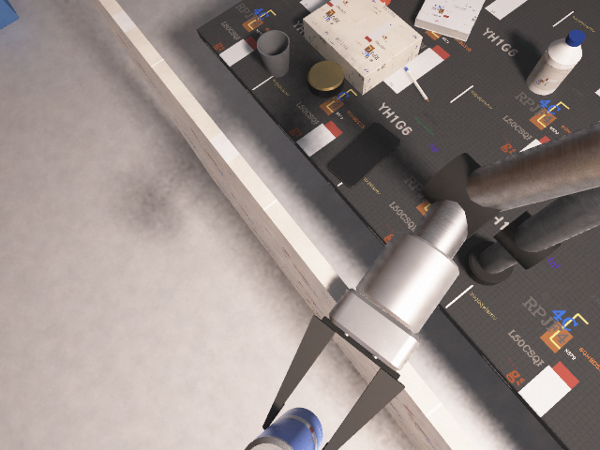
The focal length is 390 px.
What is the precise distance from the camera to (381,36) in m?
0.89

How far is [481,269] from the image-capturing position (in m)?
0.73

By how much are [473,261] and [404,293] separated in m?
0.44

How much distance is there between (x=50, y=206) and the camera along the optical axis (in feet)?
5.48

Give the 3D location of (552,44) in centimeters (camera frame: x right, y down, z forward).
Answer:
(51.4, -36.7, 79.4)

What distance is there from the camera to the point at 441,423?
37.4 cm

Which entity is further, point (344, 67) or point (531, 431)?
point (531, 431)

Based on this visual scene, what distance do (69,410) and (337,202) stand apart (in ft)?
4.08

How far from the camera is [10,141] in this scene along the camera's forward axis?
70.88 inches

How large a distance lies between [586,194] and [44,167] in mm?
1975

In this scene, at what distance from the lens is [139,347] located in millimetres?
1448

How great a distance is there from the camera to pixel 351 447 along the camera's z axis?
4.213 ft

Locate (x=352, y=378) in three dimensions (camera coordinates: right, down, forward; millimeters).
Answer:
(180, 531, 1352)

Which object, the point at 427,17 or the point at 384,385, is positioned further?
the point at 427,17

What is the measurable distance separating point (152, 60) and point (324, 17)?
20.64 inches

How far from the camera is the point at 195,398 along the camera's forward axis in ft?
4.51
